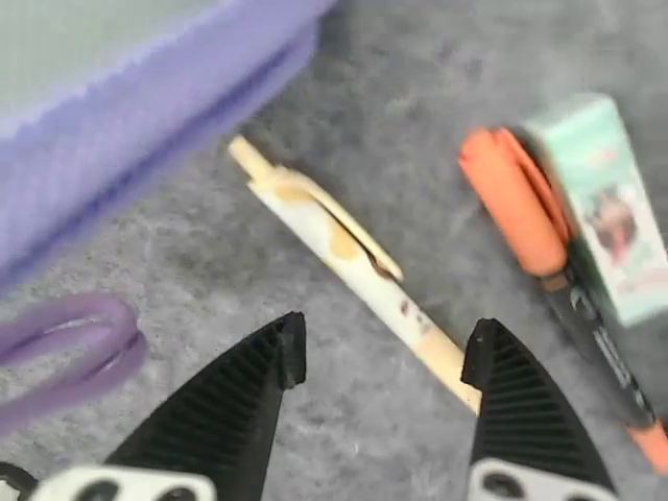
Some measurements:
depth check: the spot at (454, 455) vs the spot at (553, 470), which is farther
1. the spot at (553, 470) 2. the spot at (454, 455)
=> 2.
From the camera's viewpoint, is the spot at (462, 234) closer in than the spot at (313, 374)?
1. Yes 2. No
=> 1.
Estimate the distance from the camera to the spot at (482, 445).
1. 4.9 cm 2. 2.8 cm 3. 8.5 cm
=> 3.
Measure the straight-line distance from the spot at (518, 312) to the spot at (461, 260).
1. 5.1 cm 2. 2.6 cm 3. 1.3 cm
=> 2.
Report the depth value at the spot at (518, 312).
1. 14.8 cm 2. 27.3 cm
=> 1.
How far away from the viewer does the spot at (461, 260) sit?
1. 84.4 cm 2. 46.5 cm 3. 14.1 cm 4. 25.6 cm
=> 3.
